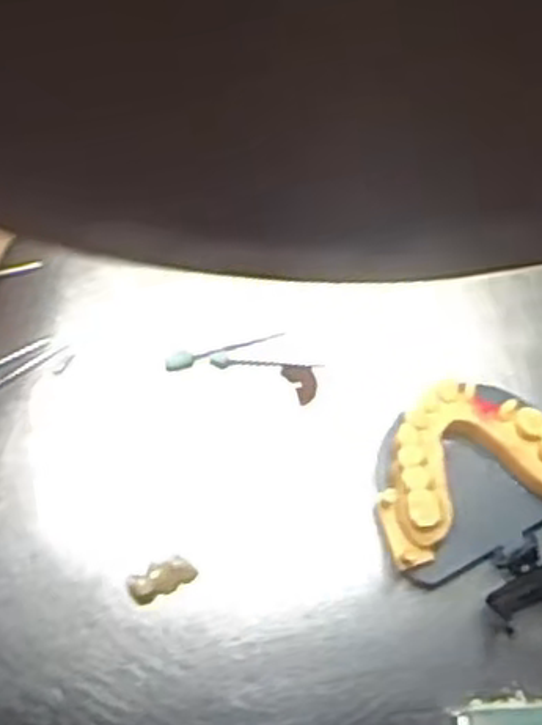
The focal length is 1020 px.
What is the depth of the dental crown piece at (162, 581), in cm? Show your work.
Opposite edges: (128, 594), (193, 564)
Real size ≈ 2.5 cm
Size in the image = sqrt((193 - 128)^2 + (594 - 564)^2) = 72 px
Depth = focal length * real size / size in the image = 1020 * 2.5 / 72 = 35.4 cm
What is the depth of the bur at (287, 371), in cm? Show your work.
Opposite edges: (212, 356), (313, 400)
Real size ≈ 4.1 cm
Size in the image = sqrt((313 - 212)^2 + (400 - 356)^2) = 110 px
Depth = focal length * real size / size in the image = 1020 * 4.1 / 110 = 38.0 cm
